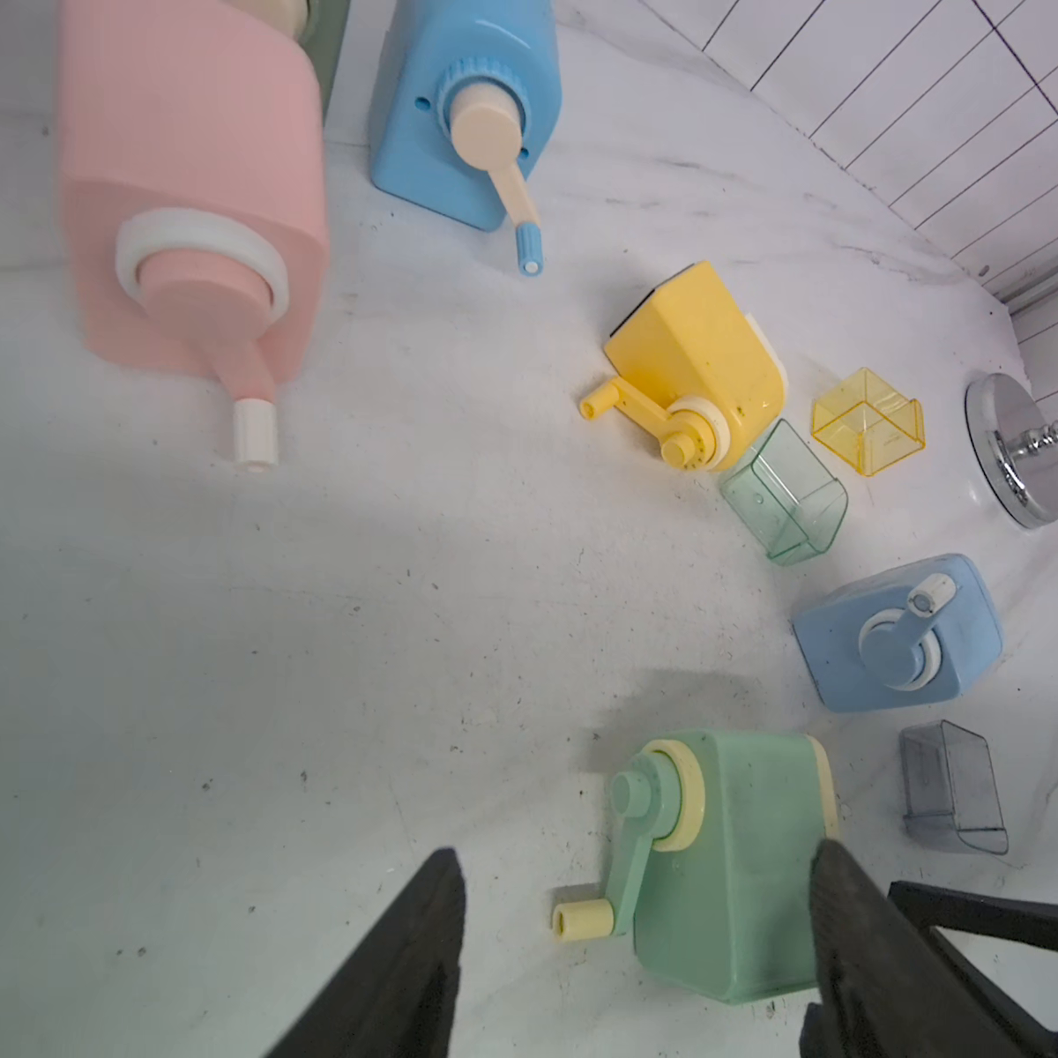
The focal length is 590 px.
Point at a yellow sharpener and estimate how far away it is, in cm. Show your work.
Pixel: (698, 387)
Endpoints: (625, 320), (755, 438)
Size in pixels = sqrt((755 - 625)^2 + (438 - 320)^2) = 176 px
Actual size: about 8.1 cm
Distance = focal length * actual size / size in pixels = 590 * 8.1 / 176 = 27.2 cm
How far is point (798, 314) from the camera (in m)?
0.429
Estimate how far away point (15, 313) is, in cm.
16.5
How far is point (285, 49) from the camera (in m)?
0.150
